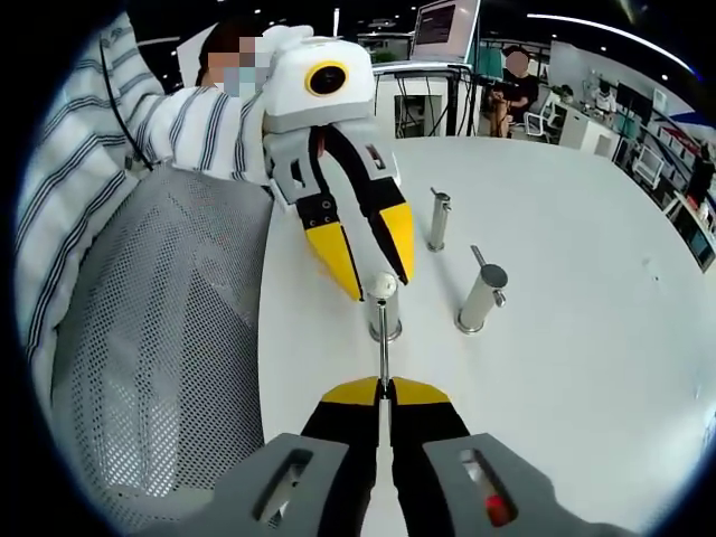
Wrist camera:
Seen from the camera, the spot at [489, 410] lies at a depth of 0.139 metres.
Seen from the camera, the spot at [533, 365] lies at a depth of 0.154 metres.
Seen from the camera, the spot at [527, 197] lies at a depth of 0.298 metres.
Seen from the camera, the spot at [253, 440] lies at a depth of 0.157 metres.
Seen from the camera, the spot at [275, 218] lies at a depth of 0.296 metres.
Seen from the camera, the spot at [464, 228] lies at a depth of 0.257 metres.
